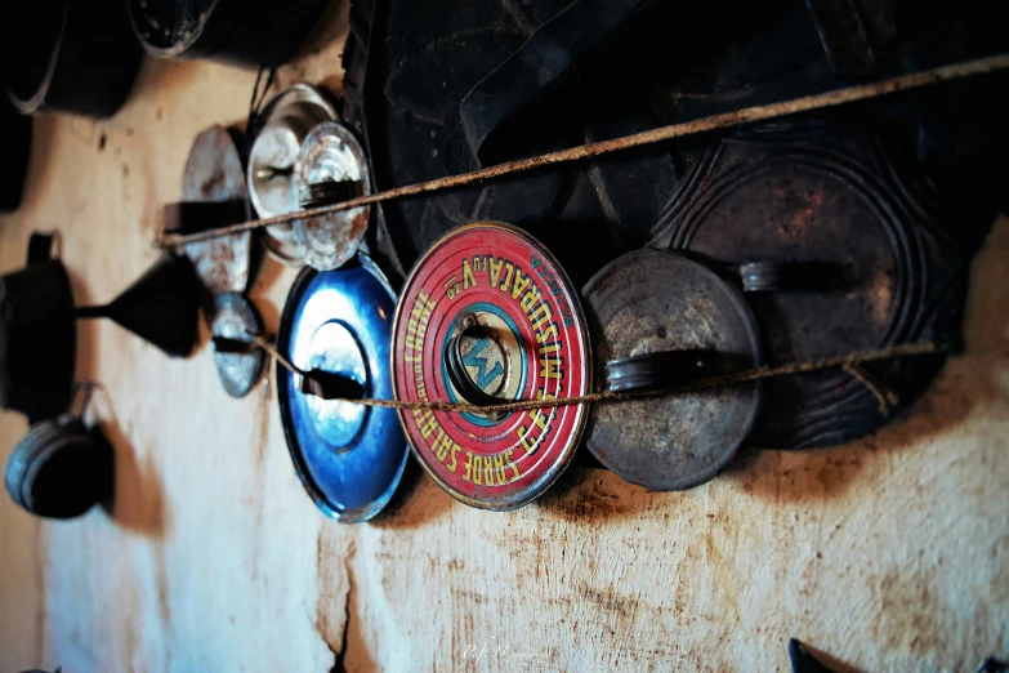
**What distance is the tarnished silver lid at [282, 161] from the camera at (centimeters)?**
Somewhere near 90.2 centimeters.

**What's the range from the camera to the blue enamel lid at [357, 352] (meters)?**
The depth is 0.815 meters.

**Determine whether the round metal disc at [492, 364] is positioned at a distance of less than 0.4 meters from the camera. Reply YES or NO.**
NO.

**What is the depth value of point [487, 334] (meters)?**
Maybe 0.671 meters.

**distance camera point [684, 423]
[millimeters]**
Looks like 582 millimeters.

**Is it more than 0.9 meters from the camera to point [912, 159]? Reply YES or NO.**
NO.

